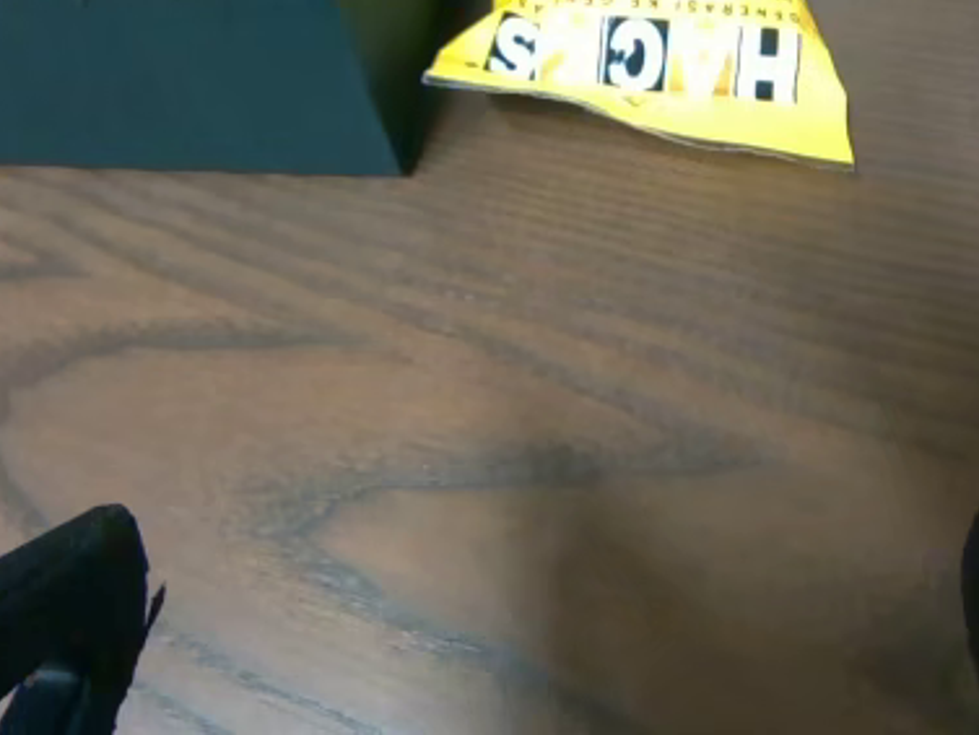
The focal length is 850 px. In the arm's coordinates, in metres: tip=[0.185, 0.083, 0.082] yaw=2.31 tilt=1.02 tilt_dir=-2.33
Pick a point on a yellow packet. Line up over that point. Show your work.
Yellow packet: at (647, 24)
Going straight down, the gripper lands at: (591, 682)
Error right in the picture ~ 0.021 m
Error up in the picture ~ 0.157 m
Picture right, in the arm's axes = (cos(yaw), sin(yaw)) = (cos(2.31), sin(2.31)) = (-0.674, 0.739)
Picture up, in the arm's axes = (-sin(yaw), cos(yaw)) = (-0.739, -0.674)
Move = error right * picture right + error up * picture up = 0.021 * (-0.674, 0.739) + 0.157 * (-0.739, -0.674) = (-0.130, -0.090) m
New position = tip + move = (0.185, 0.083) + (-0.130, -0.090) = (0.055, -0.007) m
Length of the move = sqrt((-0.130)**2 + (-0.090)**2) = 0.158 m
Lined up already (within 0.02 m)? 0.158 >= 0.02, so no
